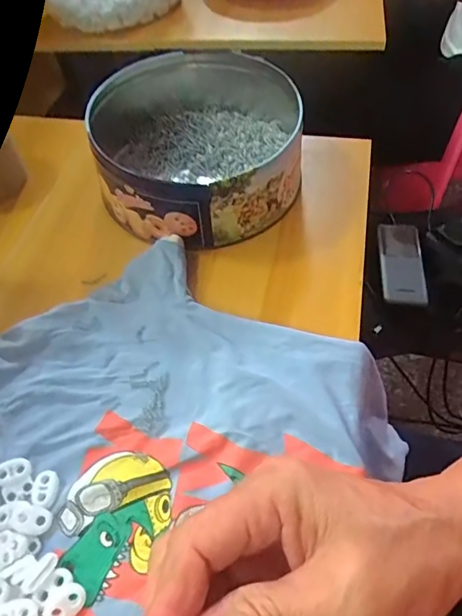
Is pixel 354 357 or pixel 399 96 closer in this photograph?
pixel 354 357

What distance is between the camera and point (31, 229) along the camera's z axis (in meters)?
0.451

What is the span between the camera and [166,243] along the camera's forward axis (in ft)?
1.301

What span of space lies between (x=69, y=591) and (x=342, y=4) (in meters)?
0.809

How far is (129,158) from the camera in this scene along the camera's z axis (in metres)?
0.485

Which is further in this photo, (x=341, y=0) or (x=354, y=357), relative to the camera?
(x=341, y=0)

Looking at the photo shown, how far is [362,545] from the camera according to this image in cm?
16.8

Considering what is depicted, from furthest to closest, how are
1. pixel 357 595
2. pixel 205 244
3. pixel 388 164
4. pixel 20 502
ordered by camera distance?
pixel 388 164 > pixel 205 244 > pixel 20 502 > pixel 357 595

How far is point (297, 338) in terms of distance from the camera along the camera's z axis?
1.151 feet

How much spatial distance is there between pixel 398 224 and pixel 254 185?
340mm

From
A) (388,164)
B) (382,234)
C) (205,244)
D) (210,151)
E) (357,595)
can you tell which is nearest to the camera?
(357,595)

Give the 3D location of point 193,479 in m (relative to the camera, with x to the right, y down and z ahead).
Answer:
(-0.023, 0.105, 0.301)

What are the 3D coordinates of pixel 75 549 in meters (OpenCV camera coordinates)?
(-0.090, 0.139, 0.284)

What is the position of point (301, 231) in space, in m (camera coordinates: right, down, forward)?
(0.062, -0.068, 0.436)

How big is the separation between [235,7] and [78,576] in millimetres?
723

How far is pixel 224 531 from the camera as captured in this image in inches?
6.81

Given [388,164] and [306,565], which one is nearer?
[306,565]

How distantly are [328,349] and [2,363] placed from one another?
232 mm

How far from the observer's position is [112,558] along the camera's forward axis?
280 mm

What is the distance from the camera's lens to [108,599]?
0.268 metres

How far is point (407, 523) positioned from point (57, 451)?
0.741 ft

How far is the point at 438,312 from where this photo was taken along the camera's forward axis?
0.572 m

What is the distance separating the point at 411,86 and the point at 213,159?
34.1 cm
